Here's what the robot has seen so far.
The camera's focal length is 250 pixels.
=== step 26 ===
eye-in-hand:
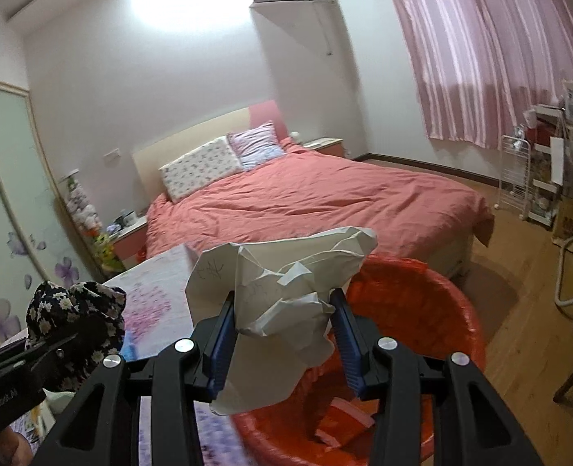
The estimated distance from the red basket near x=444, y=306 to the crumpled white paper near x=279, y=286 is 241 mm.
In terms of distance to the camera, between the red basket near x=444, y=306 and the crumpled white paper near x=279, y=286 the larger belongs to the red basket.
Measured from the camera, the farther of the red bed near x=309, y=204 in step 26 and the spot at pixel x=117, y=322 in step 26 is the red bed near x=309, y=204 in step 26.
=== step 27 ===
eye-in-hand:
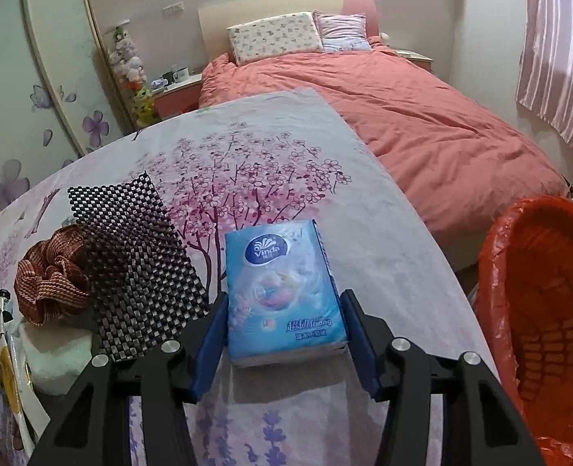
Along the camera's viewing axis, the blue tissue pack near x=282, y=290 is 110 mm out.
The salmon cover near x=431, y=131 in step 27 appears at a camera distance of 705 mm.
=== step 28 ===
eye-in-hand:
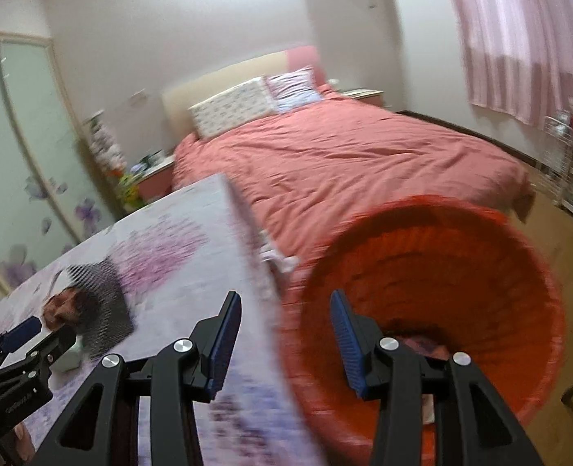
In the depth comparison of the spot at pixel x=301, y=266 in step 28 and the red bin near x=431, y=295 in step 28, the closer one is the spot at pixel x=301, y=266 in step 28.
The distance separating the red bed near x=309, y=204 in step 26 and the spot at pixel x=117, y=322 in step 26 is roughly 1085 mm.
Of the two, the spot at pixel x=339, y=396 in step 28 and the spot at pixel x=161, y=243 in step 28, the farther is the spot at pixel x=161, y=243 in step 28.
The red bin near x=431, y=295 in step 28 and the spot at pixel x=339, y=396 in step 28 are 232 mm apart.
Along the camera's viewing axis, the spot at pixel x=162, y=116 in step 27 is 1654 mm out.
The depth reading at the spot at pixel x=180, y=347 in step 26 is 73 mm.
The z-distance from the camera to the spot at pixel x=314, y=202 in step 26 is 1170 mm.
